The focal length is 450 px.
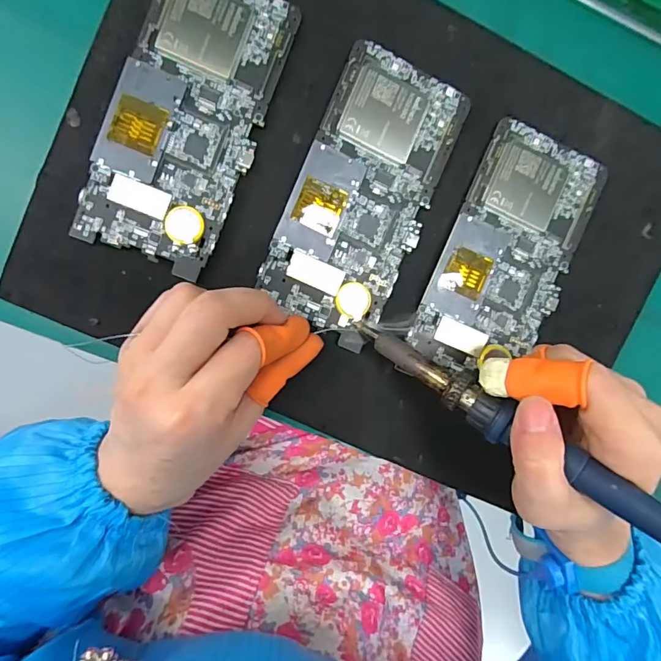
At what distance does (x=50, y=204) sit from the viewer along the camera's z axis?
0.778ft

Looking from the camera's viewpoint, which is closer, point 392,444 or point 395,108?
point 395,108

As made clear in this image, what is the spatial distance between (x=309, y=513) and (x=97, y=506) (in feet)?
0.585

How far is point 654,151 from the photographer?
0.267 meters

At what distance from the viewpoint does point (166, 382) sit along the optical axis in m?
0.187

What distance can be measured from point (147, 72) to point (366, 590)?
0.356 meters

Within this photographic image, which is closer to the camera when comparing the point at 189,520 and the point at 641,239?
the point at 641,239

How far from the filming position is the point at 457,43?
0.824ft

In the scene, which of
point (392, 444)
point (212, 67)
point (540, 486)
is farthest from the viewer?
point (392, 444)

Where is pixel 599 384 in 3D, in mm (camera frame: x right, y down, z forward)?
(105, 21, 175)

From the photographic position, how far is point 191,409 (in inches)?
7.19

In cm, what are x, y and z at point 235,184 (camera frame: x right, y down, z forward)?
(-5.1, -7.9, 24.1)

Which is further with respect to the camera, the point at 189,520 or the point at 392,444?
the point at 189,520

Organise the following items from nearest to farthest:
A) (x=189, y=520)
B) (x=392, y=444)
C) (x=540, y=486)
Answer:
(x=540, y=486)
(x=392, y=444)
(x=189, y=520)

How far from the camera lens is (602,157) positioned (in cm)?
26.2

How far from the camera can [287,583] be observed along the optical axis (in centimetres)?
30.8

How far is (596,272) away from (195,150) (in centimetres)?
24.0

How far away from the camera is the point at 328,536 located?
0.351 meters

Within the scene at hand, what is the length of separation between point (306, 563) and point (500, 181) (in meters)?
0.283

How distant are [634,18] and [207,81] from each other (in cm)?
25.2

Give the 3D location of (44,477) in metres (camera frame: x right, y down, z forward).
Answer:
(-0.139, 0.072, 0.219)

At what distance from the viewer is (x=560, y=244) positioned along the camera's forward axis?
26.3 centimetres

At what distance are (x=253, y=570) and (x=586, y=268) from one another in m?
0.291
